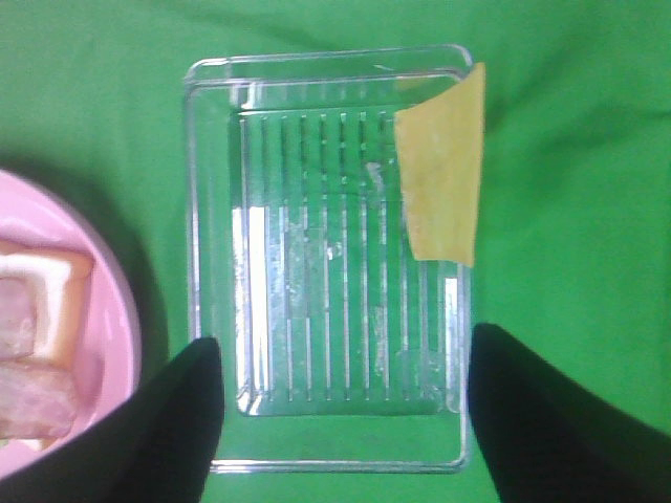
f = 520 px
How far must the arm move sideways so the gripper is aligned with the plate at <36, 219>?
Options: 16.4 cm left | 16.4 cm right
16.4 cm left

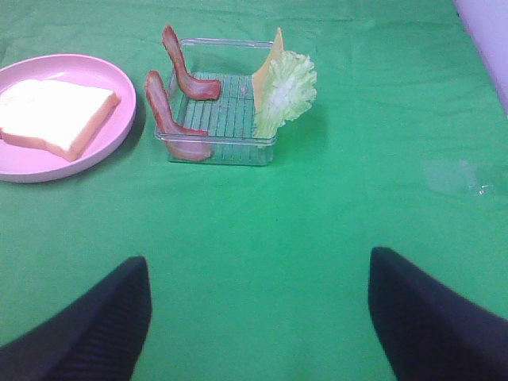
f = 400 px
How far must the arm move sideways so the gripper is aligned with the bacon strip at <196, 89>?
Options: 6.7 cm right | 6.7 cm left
6.7 cm left

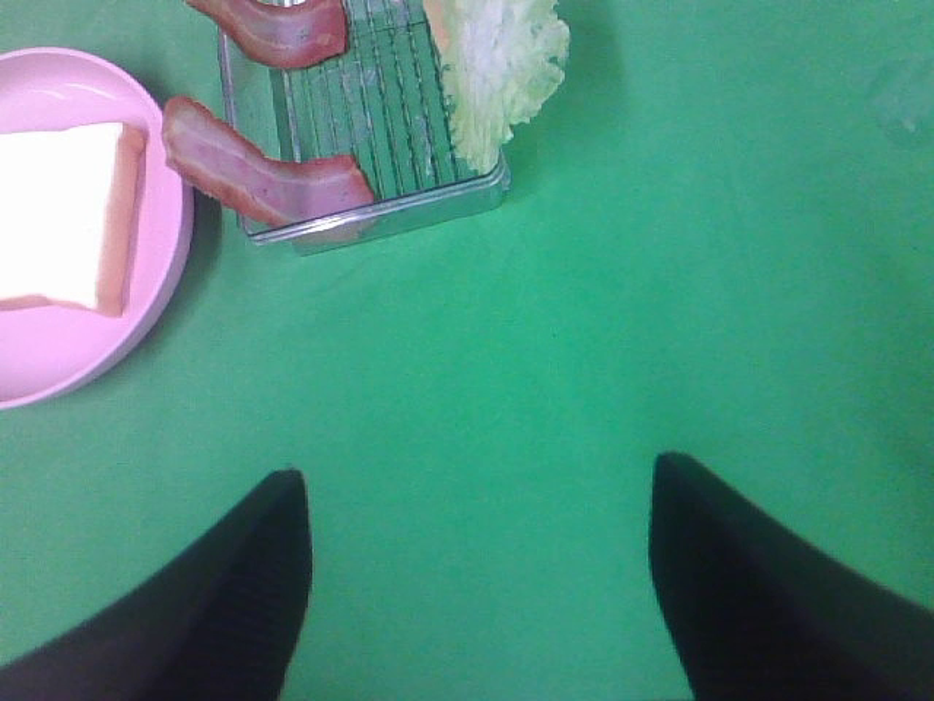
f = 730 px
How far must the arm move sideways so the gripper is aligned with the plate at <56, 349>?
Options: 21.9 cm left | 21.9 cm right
21.9 cm left

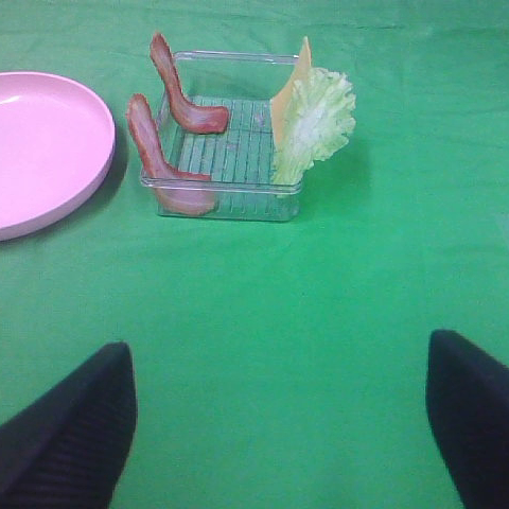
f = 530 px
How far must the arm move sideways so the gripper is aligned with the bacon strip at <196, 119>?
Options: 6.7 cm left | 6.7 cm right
6.7 cm left

